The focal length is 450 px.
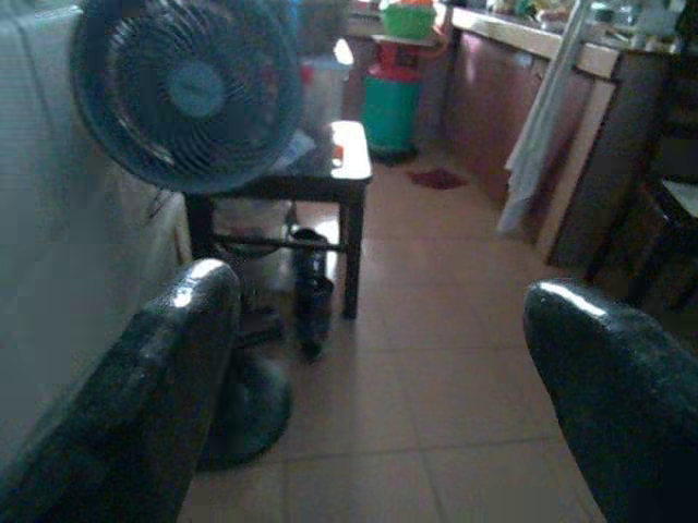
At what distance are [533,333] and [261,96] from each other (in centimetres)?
50.2

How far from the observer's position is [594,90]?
1283mm

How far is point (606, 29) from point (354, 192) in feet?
3.073

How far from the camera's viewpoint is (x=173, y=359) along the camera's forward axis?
67 millimetres

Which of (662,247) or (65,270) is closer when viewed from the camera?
(65,270)

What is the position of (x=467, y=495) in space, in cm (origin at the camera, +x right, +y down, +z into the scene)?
(22.5, 44.7, 83.9)

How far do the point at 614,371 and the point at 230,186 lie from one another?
532 mm

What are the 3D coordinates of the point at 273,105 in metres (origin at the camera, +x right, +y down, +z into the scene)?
(-0.093, -0.190, 0.534)

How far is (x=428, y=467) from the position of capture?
877 mm

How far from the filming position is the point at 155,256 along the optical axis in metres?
0.940

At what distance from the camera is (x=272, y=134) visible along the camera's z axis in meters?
0.545

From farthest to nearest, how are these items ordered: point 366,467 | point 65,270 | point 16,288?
point 366,467
point 65,270
point 16,288

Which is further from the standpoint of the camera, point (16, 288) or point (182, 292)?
point (16, 288)

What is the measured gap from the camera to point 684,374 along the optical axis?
2.50 inches

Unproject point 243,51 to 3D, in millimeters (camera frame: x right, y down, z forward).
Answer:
(-122, -243, 507)

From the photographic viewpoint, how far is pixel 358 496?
32.45 inches

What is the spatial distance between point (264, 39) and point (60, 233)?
351mm

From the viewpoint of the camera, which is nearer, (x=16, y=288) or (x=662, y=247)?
(x=16, y=288)

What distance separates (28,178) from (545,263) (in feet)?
4.807

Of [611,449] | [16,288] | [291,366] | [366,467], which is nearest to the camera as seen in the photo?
[611,449]

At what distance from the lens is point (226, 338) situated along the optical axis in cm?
9.4

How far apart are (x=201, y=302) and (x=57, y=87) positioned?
0.631 meters

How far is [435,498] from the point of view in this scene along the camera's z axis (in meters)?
0.831
